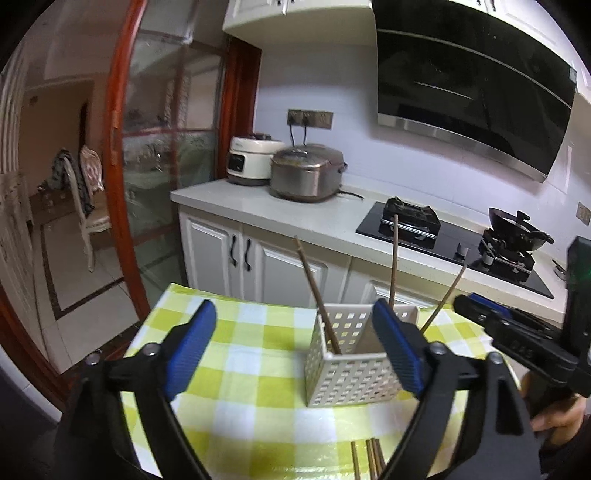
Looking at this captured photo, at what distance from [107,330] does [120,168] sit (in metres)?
1.04

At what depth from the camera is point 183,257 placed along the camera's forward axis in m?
1.26

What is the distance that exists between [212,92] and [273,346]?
1299 millimetres

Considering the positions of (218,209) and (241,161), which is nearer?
(218,209)

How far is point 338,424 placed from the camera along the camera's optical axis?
0.799 ft

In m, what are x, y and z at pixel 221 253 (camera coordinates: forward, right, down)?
(0.868, -0.287, 0.039)

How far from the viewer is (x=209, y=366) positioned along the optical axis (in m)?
0.31

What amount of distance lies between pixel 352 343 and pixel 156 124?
1117mm

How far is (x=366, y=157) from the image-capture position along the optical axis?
1.02 m

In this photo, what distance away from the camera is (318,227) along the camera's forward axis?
65.0 centimetres

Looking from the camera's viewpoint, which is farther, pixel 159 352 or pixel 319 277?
pixel 319 277

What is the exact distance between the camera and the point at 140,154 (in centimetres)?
78.8

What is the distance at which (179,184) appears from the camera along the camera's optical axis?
1080mm

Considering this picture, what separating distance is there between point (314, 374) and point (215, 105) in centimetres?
136.6

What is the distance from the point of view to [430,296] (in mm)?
543

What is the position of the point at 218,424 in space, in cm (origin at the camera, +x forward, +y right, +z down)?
(22.4, -10.4, 24.7)

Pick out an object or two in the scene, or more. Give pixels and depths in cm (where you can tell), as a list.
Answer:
- dark wok [517,227]
- steel rice cooker [306,171]: 79.2 cm
- chair [98,221]
- white cooker [251,158]: 94.4 cm
- yellow-green check cloth [258,332]: 39.8 cm

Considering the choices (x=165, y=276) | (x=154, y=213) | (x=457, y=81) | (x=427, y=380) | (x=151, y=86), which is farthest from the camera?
(x=165, y=276)
